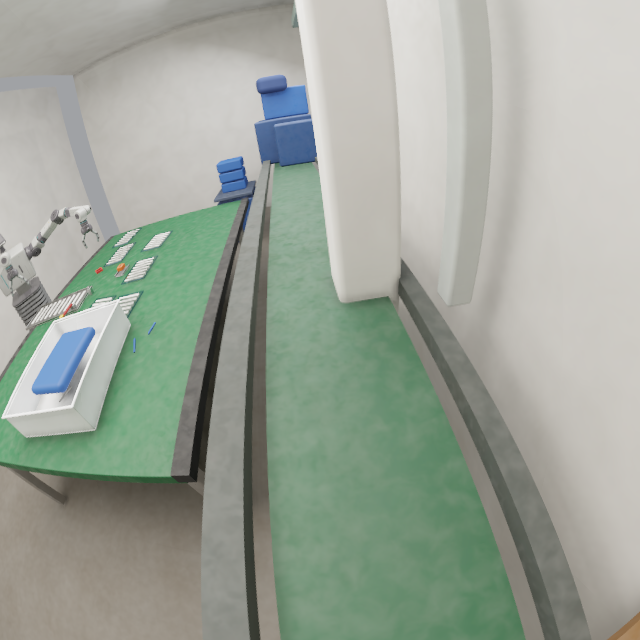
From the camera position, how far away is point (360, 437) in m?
0.543

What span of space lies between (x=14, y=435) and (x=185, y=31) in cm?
495.4

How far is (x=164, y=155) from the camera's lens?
3.854 m

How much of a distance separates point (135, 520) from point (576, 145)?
222.1 cm

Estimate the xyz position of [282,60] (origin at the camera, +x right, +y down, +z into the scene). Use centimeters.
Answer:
(-52.4, -362.7, 324.8)

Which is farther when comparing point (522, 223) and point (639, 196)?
point (522, 223)

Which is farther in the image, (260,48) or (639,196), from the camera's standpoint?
(260,48)

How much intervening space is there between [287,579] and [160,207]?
5.243m

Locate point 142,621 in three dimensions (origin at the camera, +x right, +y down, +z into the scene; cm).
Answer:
(-82.9, 140.8, 77.4)

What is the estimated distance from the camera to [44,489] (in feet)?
3.647

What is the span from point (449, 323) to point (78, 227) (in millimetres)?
5365

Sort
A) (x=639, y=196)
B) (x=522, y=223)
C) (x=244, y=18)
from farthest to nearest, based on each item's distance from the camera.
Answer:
1. (x=244, y=18)
2. (x=522, y=223)
3. (x=639, y=196)

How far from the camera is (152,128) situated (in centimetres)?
354.6

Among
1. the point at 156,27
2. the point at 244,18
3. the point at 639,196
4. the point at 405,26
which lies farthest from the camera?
the point at 244,18

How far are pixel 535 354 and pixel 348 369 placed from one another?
51.9 cm

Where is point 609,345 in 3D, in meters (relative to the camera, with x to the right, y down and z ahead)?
(0.580, 0.051, 0.428)

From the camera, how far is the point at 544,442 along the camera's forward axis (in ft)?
2.159

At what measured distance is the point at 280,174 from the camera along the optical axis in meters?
2.304

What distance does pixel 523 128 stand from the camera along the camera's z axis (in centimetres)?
53.3

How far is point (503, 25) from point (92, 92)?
540.5cm

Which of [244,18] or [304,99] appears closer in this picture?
[304,99]

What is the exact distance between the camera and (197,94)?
3374mm

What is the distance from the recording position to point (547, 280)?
0.607m
